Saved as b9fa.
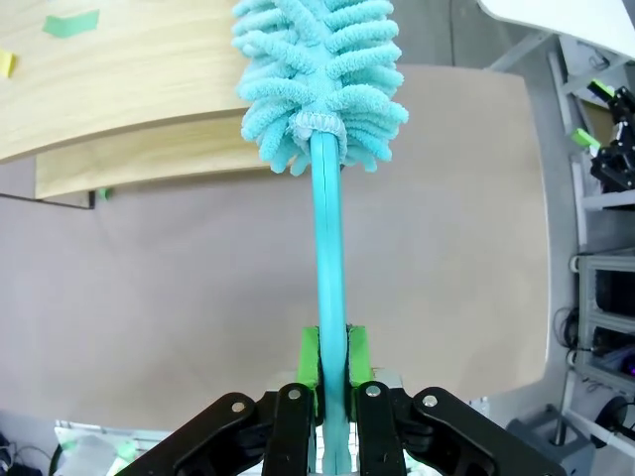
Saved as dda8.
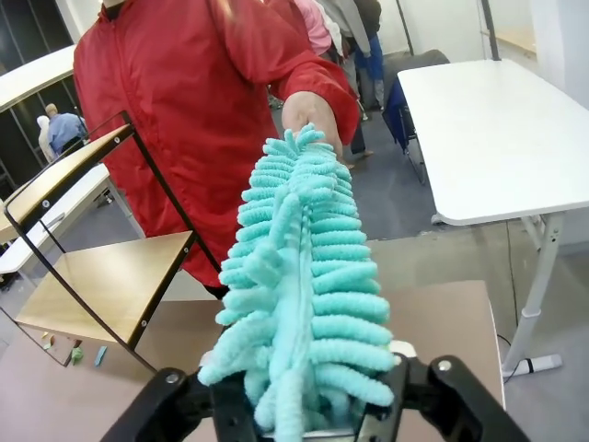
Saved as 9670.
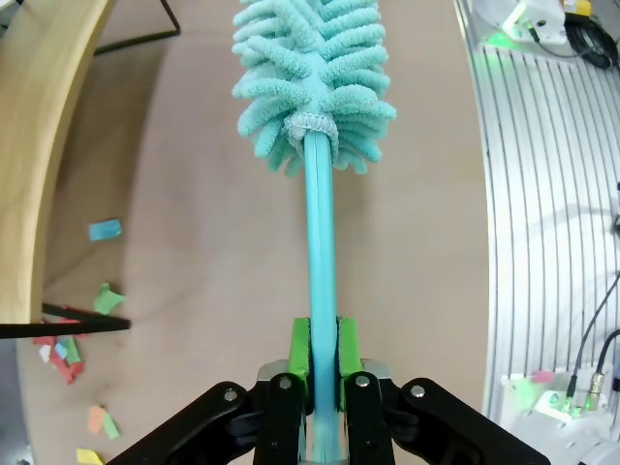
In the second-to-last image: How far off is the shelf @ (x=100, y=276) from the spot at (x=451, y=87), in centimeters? About 123.9 centimeters.
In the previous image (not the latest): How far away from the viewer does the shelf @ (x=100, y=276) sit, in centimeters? About 46.5 centimeters.
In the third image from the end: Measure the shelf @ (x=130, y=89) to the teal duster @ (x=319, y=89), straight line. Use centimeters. About 15.4 centimeters.
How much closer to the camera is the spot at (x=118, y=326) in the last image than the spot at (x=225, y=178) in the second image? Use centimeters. 23.3 centimeters.
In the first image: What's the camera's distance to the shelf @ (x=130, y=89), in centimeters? About 19.6 centimeters.
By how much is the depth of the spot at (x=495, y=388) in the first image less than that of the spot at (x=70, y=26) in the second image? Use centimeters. 361.5 centimeters.
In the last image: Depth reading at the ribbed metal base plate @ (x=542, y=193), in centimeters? About 50.1 centimeters.
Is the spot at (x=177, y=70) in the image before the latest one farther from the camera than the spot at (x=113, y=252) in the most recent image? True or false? True.
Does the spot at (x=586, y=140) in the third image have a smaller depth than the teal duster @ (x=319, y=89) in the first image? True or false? False.
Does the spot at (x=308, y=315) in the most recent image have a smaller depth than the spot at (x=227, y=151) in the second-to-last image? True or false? True.
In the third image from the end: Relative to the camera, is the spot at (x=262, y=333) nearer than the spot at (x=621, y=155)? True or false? False.
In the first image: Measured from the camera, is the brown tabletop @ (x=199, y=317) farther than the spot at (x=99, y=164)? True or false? True.
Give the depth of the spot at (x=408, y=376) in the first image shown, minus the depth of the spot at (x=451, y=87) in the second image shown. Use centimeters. -49.7 centimeters.
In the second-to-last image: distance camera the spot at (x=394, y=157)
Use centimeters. About 254.9 centimeters.
